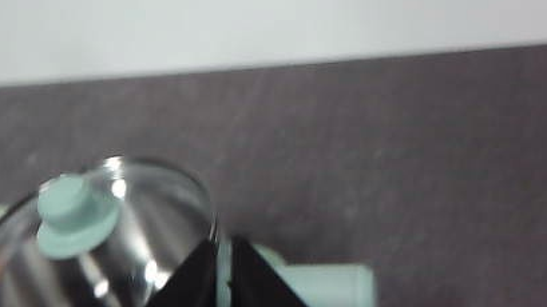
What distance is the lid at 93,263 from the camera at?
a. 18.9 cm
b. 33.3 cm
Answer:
b
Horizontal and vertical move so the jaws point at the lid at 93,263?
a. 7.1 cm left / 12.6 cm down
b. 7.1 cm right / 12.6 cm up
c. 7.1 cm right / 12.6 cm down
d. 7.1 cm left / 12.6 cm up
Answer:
a
